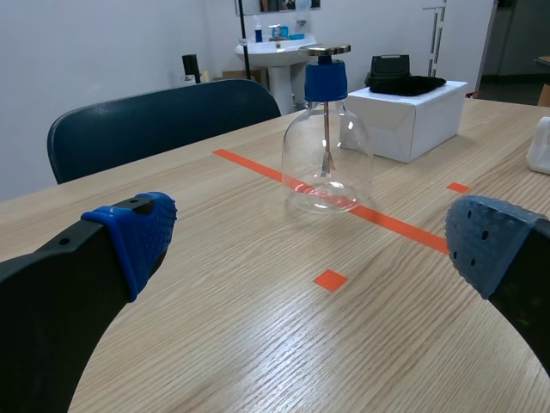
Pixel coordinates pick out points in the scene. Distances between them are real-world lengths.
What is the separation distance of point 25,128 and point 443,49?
8.093ft

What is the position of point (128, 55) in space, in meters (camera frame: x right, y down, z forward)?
(-0.670, -0.706, 1.504)

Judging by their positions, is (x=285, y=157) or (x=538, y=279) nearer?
(x=538, y=279)

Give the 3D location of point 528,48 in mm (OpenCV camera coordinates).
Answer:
(2553, -1668, 3402)

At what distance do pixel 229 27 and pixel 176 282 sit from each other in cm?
256.3

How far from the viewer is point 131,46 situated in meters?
1.521

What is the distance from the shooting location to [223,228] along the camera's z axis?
334 millimetres

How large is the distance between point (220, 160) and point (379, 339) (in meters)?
0.357

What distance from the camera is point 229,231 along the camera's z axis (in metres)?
0.327

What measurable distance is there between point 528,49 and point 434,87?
13.268ft

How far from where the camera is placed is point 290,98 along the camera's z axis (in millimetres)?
2470

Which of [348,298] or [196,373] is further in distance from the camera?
[348,298]

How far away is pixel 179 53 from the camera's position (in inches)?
77.68

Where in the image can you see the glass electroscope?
(326, 164)

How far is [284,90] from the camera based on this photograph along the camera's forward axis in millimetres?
2400

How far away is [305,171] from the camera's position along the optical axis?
12.70 inches

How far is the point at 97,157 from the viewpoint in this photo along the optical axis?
50.9 centimetres
